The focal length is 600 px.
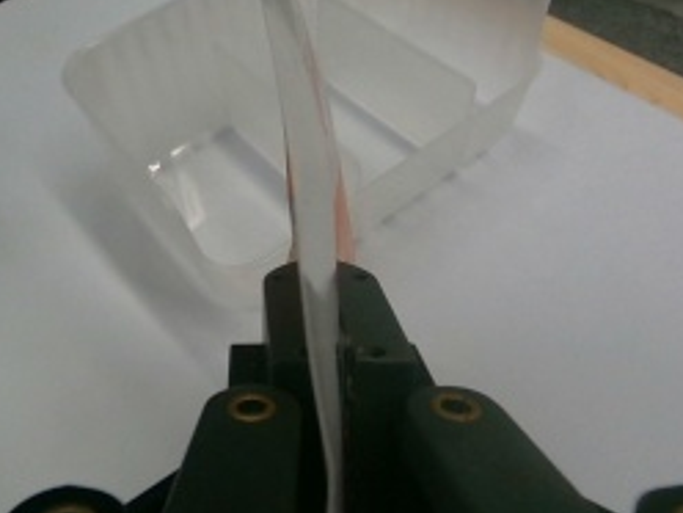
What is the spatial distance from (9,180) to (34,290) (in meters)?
0.093

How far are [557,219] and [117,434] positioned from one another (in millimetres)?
260

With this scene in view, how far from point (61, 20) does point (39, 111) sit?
10.7 cm

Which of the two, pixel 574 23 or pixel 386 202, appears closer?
pixel 386 202

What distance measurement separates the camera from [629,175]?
36.6cm

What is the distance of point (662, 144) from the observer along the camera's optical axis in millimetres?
380

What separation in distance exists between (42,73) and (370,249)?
0.943ft

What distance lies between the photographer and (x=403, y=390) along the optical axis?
0.077m

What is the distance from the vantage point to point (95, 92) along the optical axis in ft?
1.001

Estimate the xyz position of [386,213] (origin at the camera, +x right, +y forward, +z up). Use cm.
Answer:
(2.4, 33.7, 2.3)

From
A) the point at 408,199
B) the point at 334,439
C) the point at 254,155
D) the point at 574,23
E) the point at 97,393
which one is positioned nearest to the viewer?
the point at 334,439

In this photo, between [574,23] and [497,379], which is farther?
[574,23]

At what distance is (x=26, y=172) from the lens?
0.370 metres

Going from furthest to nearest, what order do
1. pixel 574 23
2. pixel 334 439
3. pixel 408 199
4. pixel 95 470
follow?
pixel 574 23 → pixel 408 199 → pixel 95 470 → pixel 334 439

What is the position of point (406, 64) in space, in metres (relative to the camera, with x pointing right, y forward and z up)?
(0.035, 0.353, 0.109)

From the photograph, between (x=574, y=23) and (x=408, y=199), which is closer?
(x=408, y=199)

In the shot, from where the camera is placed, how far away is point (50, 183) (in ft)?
1.193

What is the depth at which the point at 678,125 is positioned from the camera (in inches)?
15.31

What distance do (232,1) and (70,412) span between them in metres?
0.241

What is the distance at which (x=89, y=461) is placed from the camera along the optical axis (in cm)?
26.7

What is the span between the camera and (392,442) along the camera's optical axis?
0.076 metres

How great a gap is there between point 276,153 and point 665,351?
9.08 inches

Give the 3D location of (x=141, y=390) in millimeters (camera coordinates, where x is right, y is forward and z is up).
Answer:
(-100, 287, -67)
